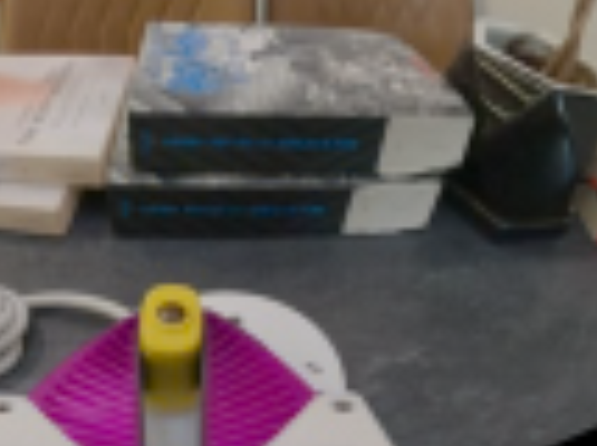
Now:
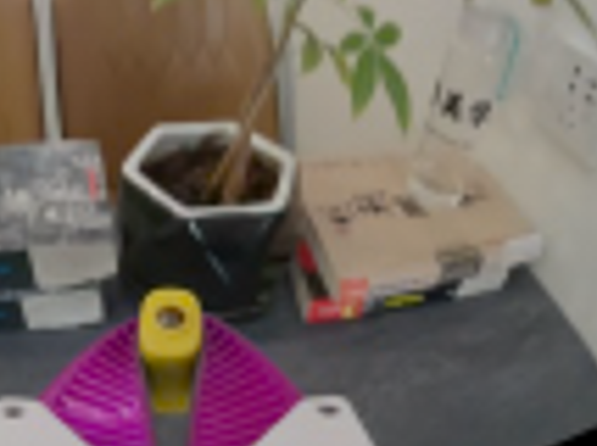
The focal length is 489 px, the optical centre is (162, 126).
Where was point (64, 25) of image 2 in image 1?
out of view
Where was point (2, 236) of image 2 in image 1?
[354, 101]
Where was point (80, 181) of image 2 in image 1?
[409, 63]
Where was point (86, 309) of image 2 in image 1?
[415, 209]
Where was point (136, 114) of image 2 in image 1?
hidden
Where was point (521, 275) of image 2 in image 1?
out of view
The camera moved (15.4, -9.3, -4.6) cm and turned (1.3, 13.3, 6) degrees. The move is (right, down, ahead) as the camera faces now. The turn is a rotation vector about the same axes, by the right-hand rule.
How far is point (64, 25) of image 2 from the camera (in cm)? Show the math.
Same point in image 1: out of view, so can't triangulate
Estimated depth ≈ 83.0 cm
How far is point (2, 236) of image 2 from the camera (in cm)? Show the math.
Same point in image 1: (354, 101)
Lens distortion: too large to triangulate
Estimated depth ≈ 32.3 cm
